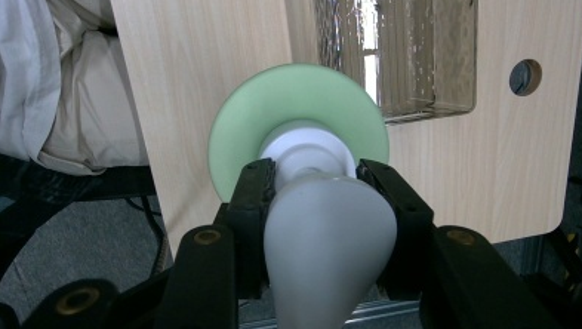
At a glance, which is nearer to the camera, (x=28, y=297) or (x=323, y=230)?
(x=323, y=230)

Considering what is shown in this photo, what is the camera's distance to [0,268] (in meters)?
0.402

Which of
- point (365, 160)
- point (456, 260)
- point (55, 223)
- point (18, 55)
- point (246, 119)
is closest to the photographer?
point (456, 260)

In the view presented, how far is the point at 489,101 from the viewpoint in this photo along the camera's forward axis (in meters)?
0.446

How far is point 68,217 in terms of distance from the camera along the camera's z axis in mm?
1035

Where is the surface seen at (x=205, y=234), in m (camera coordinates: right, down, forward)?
(-0.020, 0.016, 0.075)

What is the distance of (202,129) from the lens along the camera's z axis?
40.0 centimetres

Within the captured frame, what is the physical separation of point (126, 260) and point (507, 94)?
1.175 m

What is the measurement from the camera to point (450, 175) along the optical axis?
0.466 metres

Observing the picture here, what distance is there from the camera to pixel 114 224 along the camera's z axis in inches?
41.85

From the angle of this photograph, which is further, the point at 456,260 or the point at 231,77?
the point at 231,77

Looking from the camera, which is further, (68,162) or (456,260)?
(68,162)

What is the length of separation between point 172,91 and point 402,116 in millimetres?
281

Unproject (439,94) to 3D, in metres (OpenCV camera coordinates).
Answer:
(0.195, -0.093, 0.425)

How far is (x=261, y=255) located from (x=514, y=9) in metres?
0.500

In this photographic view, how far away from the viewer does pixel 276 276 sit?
3.07 inches

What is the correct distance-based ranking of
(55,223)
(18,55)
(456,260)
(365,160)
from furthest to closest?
(55,223) > (18,55) > (365,160) > (456,260)

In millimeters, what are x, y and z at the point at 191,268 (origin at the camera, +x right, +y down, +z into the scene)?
(-19, 20, 62)

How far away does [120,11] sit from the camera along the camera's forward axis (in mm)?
354

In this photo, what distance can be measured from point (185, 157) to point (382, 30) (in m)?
0.293

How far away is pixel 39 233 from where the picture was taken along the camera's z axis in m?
1.040

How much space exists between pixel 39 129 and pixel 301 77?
39.5cm

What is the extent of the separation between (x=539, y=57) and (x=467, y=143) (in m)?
0.148
